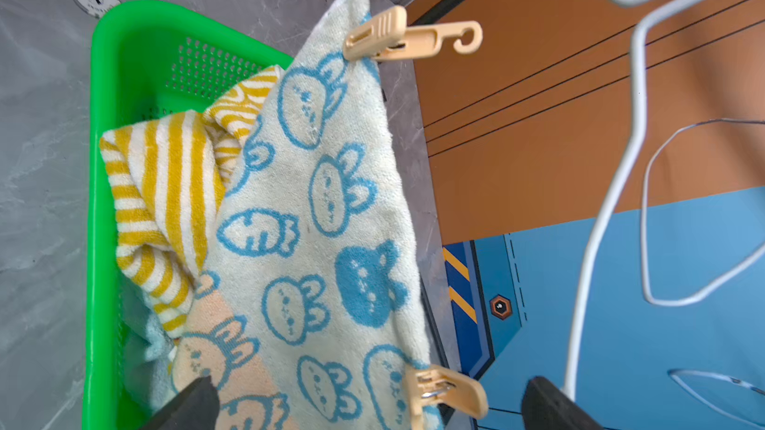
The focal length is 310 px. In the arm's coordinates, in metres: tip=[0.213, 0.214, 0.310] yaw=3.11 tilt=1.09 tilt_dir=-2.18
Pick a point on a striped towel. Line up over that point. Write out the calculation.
Striped towel: at (164, 194)
Where the gripper would land: (143, 360)
Error right in the image ≈ -0.033 m (as if seen from straight overhead; perspective puts the point's pixel right of the landing spot)
Error up in the image ≈ 0.103 m
Image right, in the arm's axes = (cos(yaw), sin(yaw)) = (cos(3.11), sin(3.11)) = (-1.000, 0.032)
Image up, in the arm's axes = (-sin(yaw), cos(yaw)) = (-0.032, -1.000)
Move = error right × image right + error up × image up = -0.033 × (-1.000, 0.032) + 0.103 × (-0.032, -1.000) = (0.030, -0.104) m
Goal = tip + move = (0.213, 0.214) + (0.030, -0.104) = (0.243, 0.110) m
Length of the move = √(0.030² + (-0.104)²) = 0.108 m
Lined up before the move (within 0.02 m)? 0.108 ≥ 0.02, so no
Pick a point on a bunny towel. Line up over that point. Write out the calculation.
Bunny towel: at (319, 232)
Where the gripper would land: (143, 360)
Error right in the image ≈ 0.041 m
Error up in the image ≈ 0.077 m
Image right, in the arm's axes = (cos(yaw), sin(yaw)) = (cos(3.11), sin(3.11)) = (-1.000, 0.032)
Image up, in the arm's axes = (-sin(yaw), cos(yaw)) = (-0.032, -1.000)
Move = error right × image right + error up × image up = 0.041 × (-1.000, 0.032) + 0.077 × (-0.032, -1.000) = (-0.043, -0.076) m
Goal = tip + move = (0.213, 0.214) + (-0.043, -0.076) = (0.170, 0.138) m
Length of the move = √((-0.043)² + (-0.076)²) = 0.087 m
Lined up before the move (within 0.02 m)? 0.087 ≥ 0.02, so no
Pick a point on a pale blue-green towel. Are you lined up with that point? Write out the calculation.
Pale blue-green towel: at (152, 329)
Where the gripper would land: (143, 360)
Error right in the image ≈ 0.000 m
Error up in the image ≈ 0.023 m
Image right, in the arm's axes = (cos(yaw), sin(yaw)) = (cos(3.11), sin(3.11)) = (-1.000, 0.032)
Image up, in the arm's axes = (-sin(yaw), cos(yaw)) = (-0.032, -1.000)
Move = error right × image right + error up × image up = 0.000 × (-1.000, 0.032) + 0.023 × (-0.032, -1.000) = (-0.001, -0.023) m
Goal = tip + move = (0.213, 0.214) + (-0.001, -0.023) = (0.212, 0.191) m
Length of the move = √((-0.001)² + (-0.023)²) = 0.023 m
Lined up (within 0.02 m)? 0.023 ≥ 0.02, so no
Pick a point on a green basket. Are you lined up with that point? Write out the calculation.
Green basket: at (101, 185)
Where the gripper would land: (143, 360)
Error right in the image ≈ -0.066 m
Error up in the image ≈ 0.106 m
Image right, in the arm's axes = (cos(yaw), sin(yaw)) = (cos(3.11), sin(3.11)) = (-1.000, 0.032)
Image up, in the arm's axes = (-sin(yaw), cos(yaw)) = (-0.032, -1.000)
Move = error right × image right + error up × image up = -0.066 × (-1.000, 0.032) + 0.106 × (-0.032, -1.000) = (0.063, -0.108) m
Goal = tip + move = (0.213, 0.214) + (0.063, -0.108) = (0.276, 0.106) m
Length of the move = √(0.063² + (-0.108)²) = 0.125 m
Lined up (within 0.02 m)? 0.125 ≥ 0.02, so no
